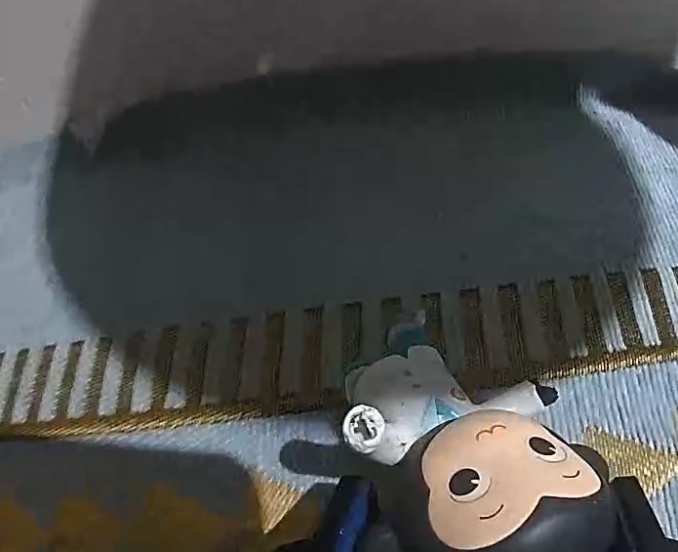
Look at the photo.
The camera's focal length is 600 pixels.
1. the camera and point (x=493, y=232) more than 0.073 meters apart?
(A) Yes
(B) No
(A)
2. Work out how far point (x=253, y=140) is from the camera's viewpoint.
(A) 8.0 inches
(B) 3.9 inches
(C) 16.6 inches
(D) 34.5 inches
(A)
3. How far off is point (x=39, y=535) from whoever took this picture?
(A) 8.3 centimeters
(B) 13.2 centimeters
(B)
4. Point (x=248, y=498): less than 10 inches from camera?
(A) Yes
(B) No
(A)
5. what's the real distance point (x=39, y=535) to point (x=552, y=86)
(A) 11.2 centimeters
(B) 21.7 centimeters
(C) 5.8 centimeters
(B)
